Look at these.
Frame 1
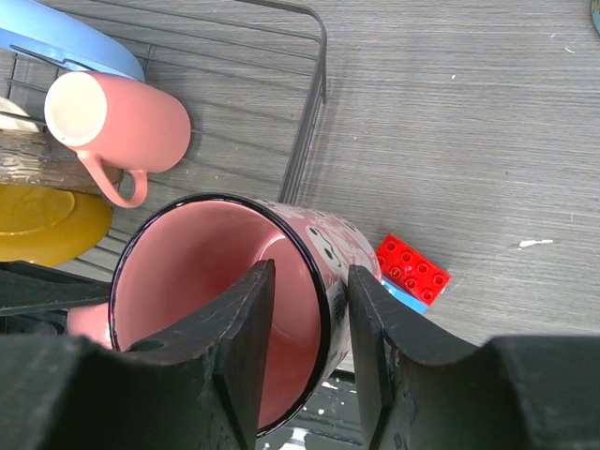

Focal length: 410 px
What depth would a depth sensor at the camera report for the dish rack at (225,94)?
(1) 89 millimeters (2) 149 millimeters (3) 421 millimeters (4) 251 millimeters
(3)
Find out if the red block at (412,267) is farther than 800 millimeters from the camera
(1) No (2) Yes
(1)
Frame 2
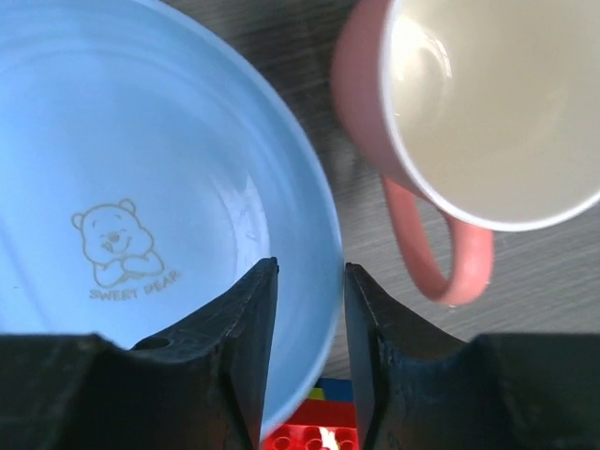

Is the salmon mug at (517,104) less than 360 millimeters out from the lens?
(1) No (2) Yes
(2)
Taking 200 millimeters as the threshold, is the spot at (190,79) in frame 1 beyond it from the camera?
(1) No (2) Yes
(2)
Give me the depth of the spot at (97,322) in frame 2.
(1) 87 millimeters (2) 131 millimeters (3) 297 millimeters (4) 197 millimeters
(4)
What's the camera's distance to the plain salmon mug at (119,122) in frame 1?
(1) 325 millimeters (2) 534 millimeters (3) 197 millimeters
(1)
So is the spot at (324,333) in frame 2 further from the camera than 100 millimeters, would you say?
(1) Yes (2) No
(1)
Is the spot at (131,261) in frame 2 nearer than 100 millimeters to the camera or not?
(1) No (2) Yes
(1)
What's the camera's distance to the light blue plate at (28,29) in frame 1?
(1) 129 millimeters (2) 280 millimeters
(2)
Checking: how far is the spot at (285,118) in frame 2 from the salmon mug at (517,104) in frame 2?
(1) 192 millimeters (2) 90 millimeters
(2)
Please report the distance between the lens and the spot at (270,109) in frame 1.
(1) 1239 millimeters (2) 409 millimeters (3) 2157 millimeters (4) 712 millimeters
(2)
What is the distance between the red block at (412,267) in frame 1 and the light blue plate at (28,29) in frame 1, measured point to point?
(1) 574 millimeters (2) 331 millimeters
(2)
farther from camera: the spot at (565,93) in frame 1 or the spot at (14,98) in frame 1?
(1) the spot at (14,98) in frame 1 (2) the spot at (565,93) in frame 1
(1)
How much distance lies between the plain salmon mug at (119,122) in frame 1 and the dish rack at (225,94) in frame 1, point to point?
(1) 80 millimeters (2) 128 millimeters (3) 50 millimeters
(2)
